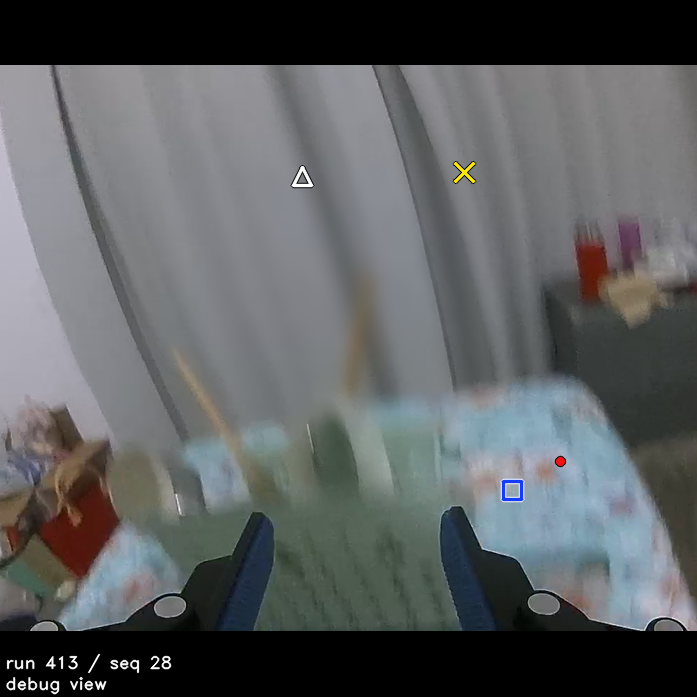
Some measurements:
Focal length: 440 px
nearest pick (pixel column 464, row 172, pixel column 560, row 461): pixel column 560, row 461
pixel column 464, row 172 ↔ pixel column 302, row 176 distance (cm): 44.8
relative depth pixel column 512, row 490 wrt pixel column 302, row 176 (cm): -80.6
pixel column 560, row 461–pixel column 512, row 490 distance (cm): 5.3
